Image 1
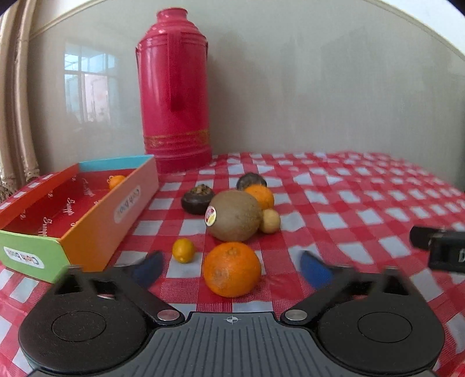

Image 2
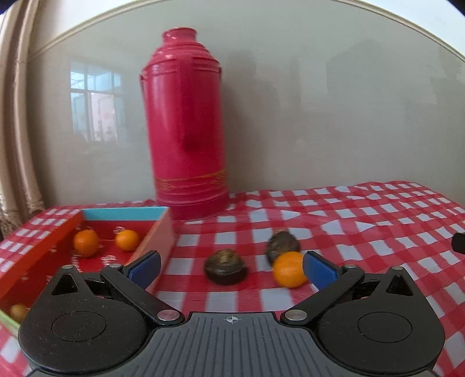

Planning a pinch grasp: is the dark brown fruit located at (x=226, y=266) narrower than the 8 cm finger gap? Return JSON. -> {"value": true}
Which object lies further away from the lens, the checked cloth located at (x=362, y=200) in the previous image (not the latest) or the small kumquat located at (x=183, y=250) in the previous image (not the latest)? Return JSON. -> {"value": "checked cloth"}
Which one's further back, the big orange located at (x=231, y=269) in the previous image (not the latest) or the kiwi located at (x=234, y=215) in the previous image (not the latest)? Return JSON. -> {"value": "kiwi"}
